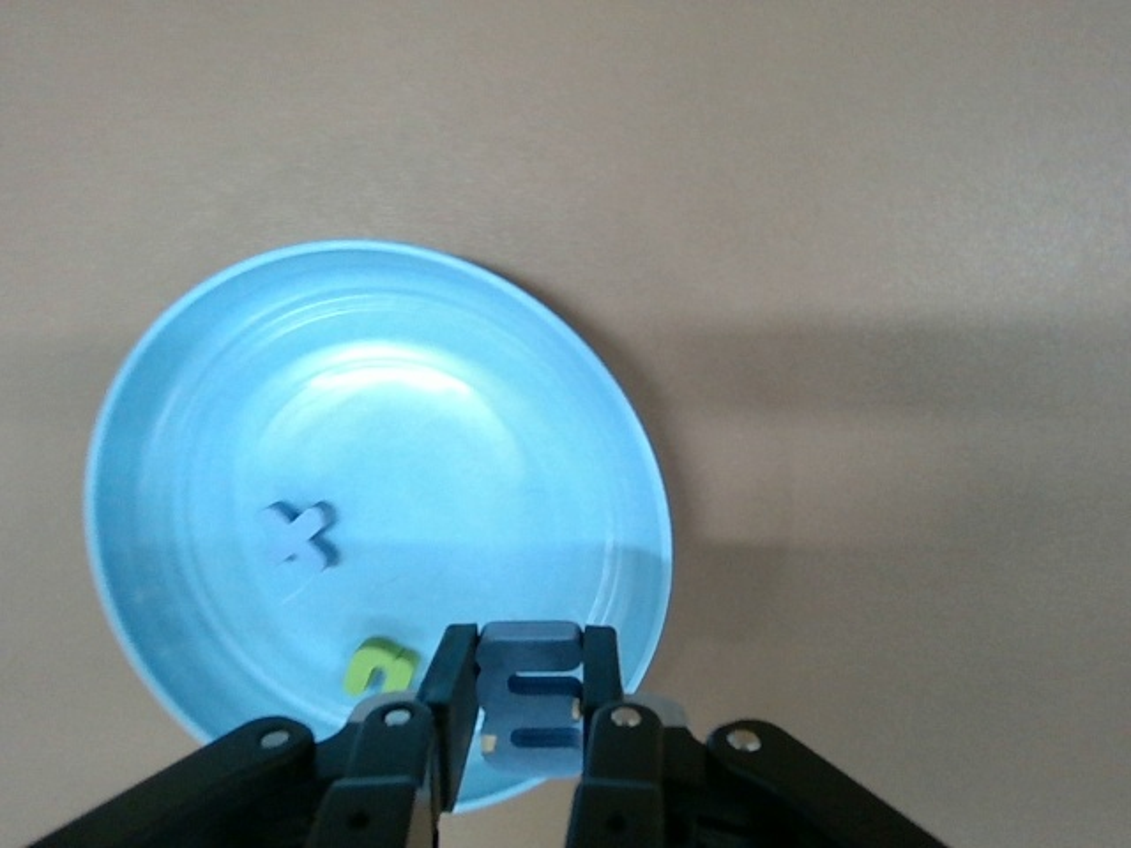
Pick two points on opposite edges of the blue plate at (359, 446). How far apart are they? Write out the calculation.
True span ~ 19.2 cm
Edges: (87, 527), (646, 438)
Span in pixels = sqrt((646 - 87)**2 + (527 - 438)**2) = 566 px
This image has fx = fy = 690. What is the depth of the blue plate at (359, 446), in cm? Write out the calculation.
Distance from the camera = focal length * true span / span in pixels = 690 * 19.2 / 566 = 23.4 cm
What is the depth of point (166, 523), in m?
0.247
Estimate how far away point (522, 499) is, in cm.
23.9
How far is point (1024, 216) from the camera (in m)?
0.212
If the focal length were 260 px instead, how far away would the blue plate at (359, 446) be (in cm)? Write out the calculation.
Distance from the camera = focal length * true span / span in pixels = 260 * 19.2 / 566 = 8.8 cm
